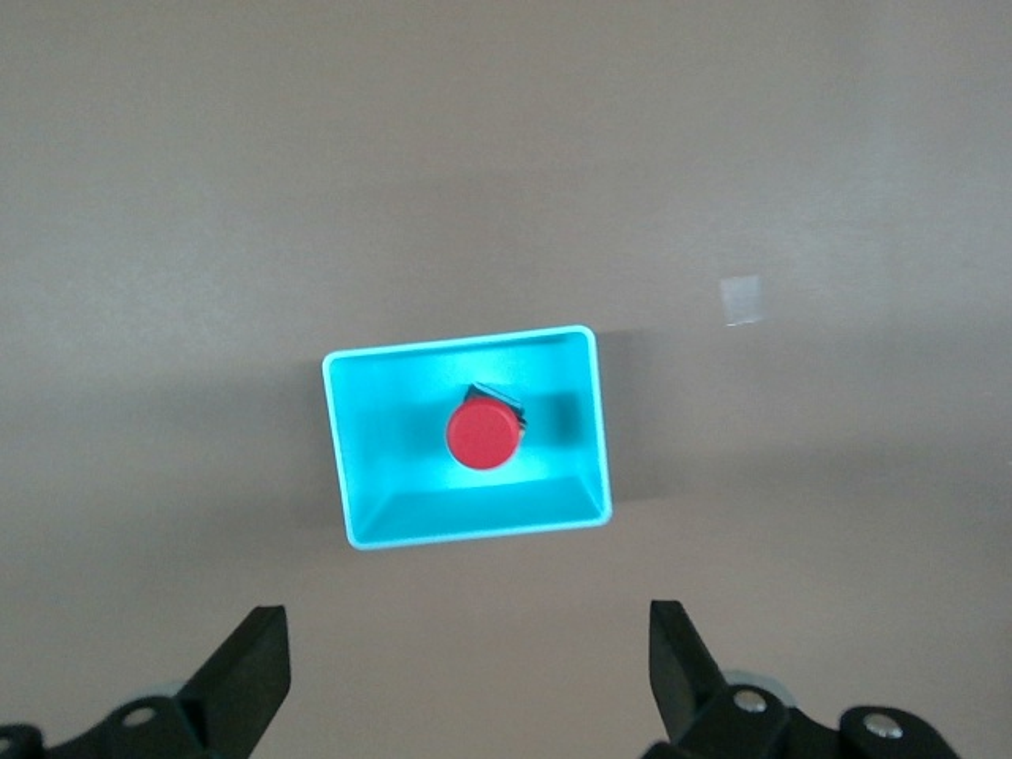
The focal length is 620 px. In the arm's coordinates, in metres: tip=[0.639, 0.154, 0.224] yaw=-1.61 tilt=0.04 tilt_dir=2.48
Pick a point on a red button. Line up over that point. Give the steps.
Red button: at (483, 430)
Spot straight below the gripper: (499, 464)
Gap right in the picture ≈ -0.009 m
Gap up in the picture ≈ 0.019 m
Picture right, in the arm's axes = (cos(yaw), sin(yaw)) = (cos(-1.61), sin(-1.61)) = (-0.039, -0.999)
Picture up, in the arm's axes = (-sin(yaw), cos(yaw)) = (0.999, -0.039)
Move = gap right · picture right + gap up · picture up = -0.009 · (-0.039, -0.999) + 0.019 · (0.999, -0.039) = (0.019, 0.008) m
New position = tip + move = (0.639, 0.154) + (0.019, 0.008) = (0.658, 0.162) m
Length of the move = √(0.019² + 0.008²) = 0.021 m
Already lined up (within 0.02 m)? 0.021 ≥ 0.02, so no
